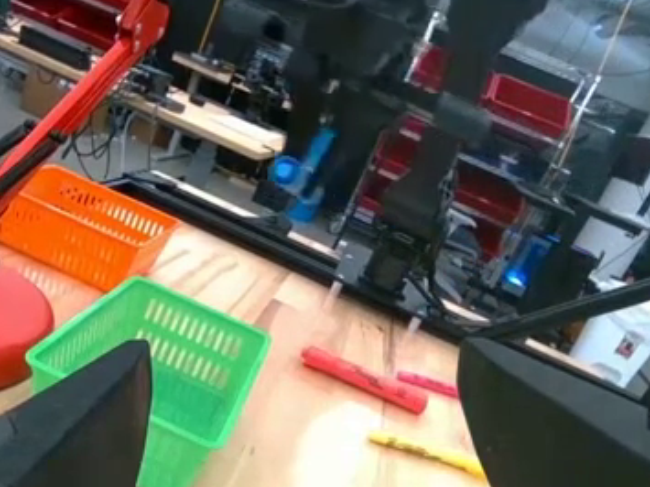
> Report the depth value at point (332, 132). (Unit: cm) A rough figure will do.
40 centimetres
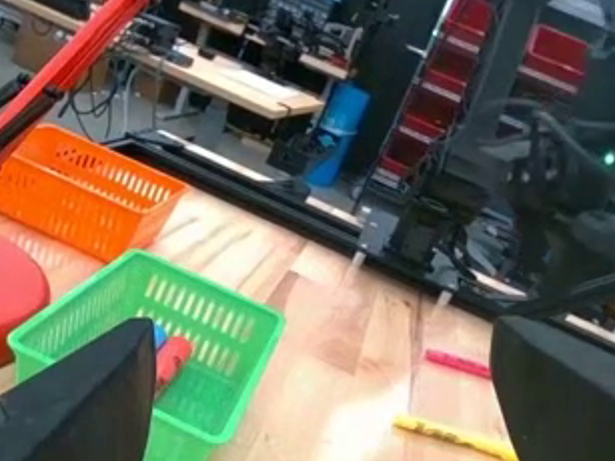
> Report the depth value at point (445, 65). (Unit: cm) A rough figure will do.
492 centimetres
